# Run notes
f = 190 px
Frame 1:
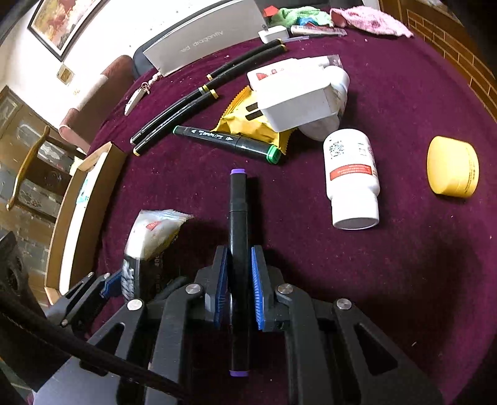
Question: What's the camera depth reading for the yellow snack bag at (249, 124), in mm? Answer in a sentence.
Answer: The yellow snack bag at (249, 124) has a depth from the camera of 146 mm.

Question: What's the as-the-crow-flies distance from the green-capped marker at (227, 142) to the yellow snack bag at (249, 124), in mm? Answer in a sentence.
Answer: A string stretched from the green-capped marker at (227, 142) to the yellow snack bag at (249, 124) would measure 28 mm.

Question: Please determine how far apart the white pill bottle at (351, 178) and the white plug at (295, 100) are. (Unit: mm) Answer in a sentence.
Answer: The segment joining the white pill bottle at (351, 178) and the white plug at (295, 100) has a length of 56 mm.

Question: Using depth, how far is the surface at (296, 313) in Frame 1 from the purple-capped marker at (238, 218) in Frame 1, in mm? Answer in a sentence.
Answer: As the crow flies, the surface at (296, 313) in Frame 1 to the purple-capped marker at (238, 218) in Frame 1 is 74 mm.

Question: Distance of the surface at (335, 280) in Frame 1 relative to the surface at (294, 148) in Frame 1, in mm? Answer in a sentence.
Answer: Measured point to point, the surface at (294, 148) in Frame 1 and the surface at (335, 280) in Frame 1 are 105 mm apart.

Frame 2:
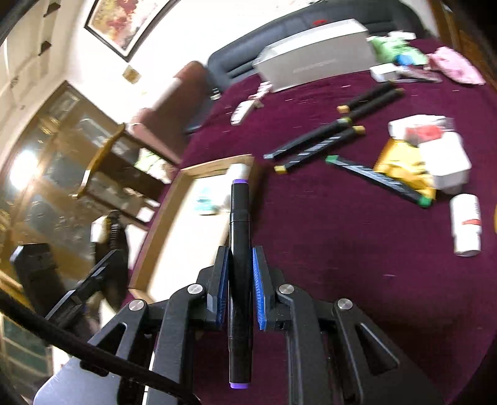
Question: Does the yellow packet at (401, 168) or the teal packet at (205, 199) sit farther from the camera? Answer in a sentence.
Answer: Of the yellow packet at (401, 168) and the teal packet at (205, 199), the more distant from the viewpoint is the teal packet.

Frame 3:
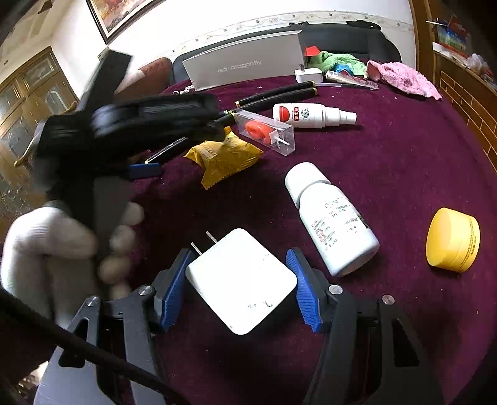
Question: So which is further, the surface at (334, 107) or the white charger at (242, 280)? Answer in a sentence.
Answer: Between the surface at (334, 107) and the white charger at (242, 280), the one lying at greater depth is the surface at (334, 107).

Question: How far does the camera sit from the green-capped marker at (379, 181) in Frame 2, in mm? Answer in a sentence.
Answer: In camera coordinates, the green-capped marker at (379, 181) in Frame 2 has a depth of 178 mm.

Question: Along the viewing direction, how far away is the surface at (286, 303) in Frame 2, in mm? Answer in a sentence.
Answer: In camera coordinates, the surface at (286, 303) in Frame 2 has a depth of 71 mm.

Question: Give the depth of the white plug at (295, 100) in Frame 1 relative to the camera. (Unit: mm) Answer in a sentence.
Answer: From where the picture was taken, the white plug at (295, 100) in Frame 1 is about 99 mm away.

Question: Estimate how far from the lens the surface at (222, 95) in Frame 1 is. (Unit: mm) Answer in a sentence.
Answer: From the lens, the surface at (222, 95) in Frame 1 is about 227 mm away.

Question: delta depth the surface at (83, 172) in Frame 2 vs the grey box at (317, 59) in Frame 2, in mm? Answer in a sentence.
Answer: The depth gap between the grey box at (317, 59) in Frame 2 and the farther surface at (83, 172) in Frame 2 is 1888 mm.

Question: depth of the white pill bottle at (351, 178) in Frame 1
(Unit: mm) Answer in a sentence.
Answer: From the lens, the white pill bottle at (351, 178) in Frame 1 is about 88 mm away.

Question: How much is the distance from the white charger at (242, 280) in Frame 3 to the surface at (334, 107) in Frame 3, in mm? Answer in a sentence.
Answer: The straight-line distance between the white charger at (242, 280) in Frame 3 and the surface at (334, 107) in Frame 3 is 252 mm.

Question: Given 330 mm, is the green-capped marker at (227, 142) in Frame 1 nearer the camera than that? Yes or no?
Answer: Yes.

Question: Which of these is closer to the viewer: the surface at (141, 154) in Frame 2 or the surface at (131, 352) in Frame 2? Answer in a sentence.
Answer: Between the surface at (141, 154) in Frame 2 and the surface at (131, 352) in Frame 2, the one closer to the camera is the surface at (131, 352) in Frame 2.

